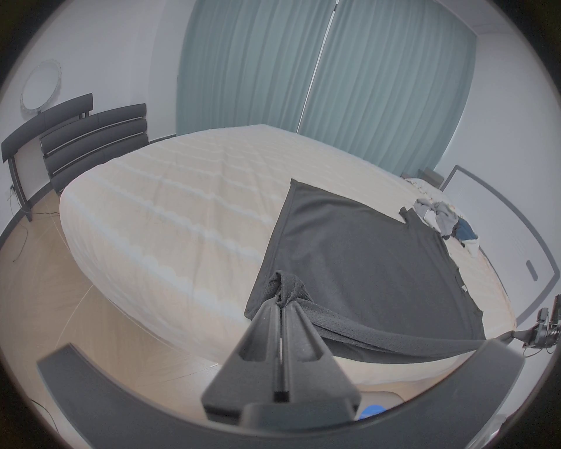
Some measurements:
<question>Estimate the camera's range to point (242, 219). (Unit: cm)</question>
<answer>I'd say 24.1 cm.</answer>
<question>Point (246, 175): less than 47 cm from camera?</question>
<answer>yes</answer>
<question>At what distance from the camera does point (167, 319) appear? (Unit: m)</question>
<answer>About 0.139 m from the camera.</answer>
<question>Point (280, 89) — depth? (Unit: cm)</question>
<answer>Roughly 121.7 cm from the viewpoint.</answer>
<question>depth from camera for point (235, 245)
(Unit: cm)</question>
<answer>It's 19.9 cm away.</answer>
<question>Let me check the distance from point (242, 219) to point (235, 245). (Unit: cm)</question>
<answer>It's about 5.6 cm.</answer>
